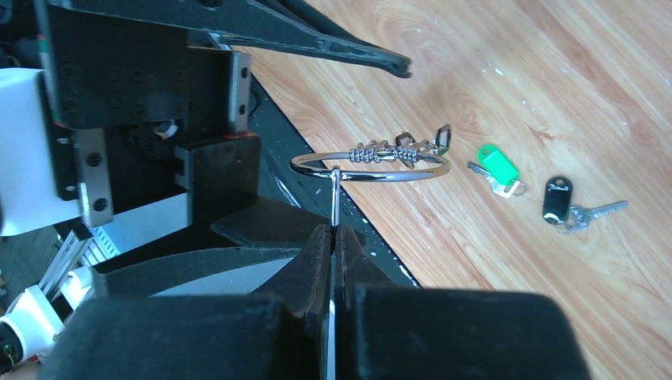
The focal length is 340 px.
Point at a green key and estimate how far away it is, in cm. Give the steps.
Position in the image: (493, 160)
Endpoints: (481, 147), (513, 181)
Apparent size = √((513 - 481)² + (181 - 147)²) = 47 px
Real size ≈ 4.7 cm
Depth = focal length · real size / apparent size = 340 · 4.7 / 47 = 34.0 cm
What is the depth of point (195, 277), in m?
0.159
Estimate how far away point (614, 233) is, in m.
0.319
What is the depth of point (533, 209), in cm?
34.4
